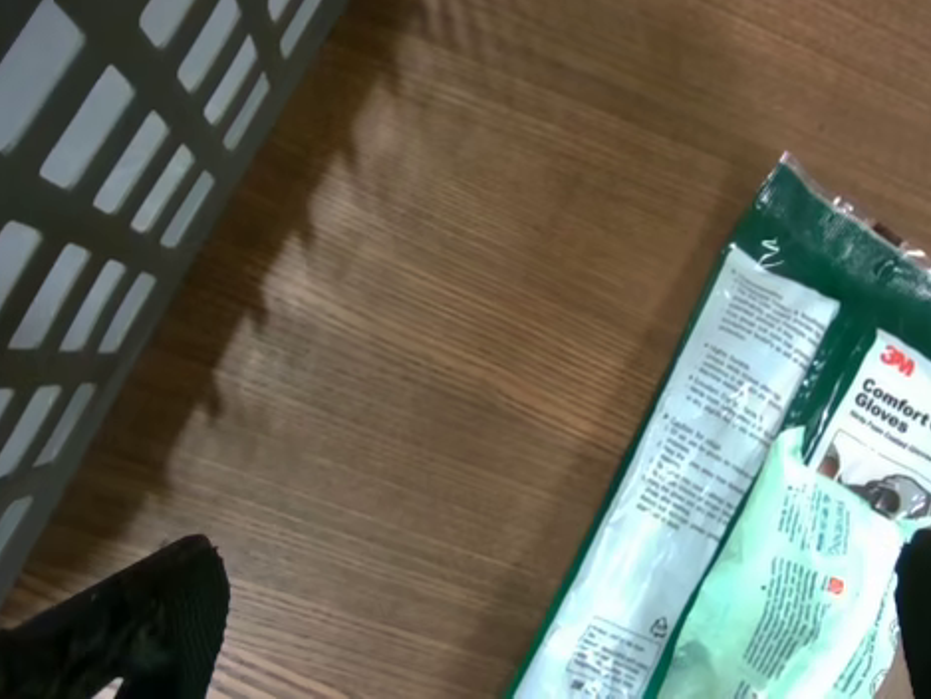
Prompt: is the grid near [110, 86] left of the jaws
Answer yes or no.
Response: Yes

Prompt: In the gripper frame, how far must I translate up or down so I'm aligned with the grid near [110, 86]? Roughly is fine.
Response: The gripper should go 6 cm up.

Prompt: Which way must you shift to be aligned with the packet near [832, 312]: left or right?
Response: The answer is right.

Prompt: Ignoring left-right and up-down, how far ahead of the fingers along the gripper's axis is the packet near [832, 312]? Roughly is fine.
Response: Roughly 18 cm.

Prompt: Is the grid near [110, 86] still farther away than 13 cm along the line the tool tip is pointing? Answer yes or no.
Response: No

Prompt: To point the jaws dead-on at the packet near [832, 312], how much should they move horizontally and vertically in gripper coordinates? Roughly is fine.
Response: It's 11 cm right and 4 cm down.

